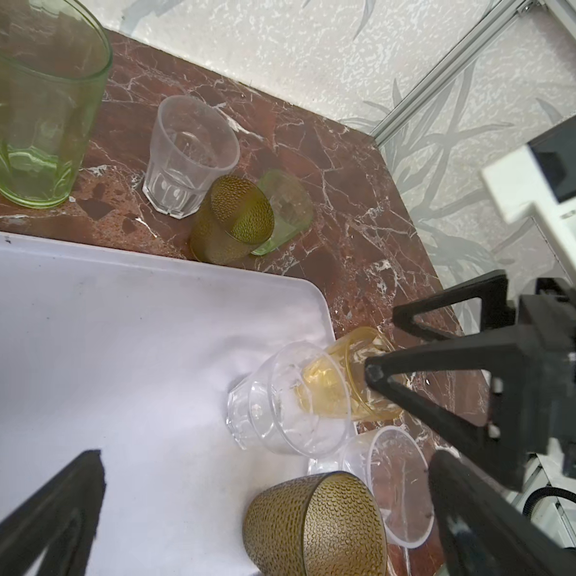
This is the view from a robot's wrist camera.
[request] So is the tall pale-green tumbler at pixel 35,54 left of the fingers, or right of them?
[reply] Left.
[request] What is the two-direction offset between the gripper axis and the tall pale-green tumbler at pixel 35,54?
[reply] 16.5 centimetres to the left / 12.2 centimetres up.
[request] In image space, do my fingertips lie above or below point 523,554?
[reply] Above.
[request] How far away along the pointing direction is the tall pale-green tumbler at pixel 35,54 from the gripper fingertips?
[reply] 21.2 centimetres.
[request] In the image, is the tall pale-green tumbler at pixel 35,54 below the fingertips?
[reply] No.
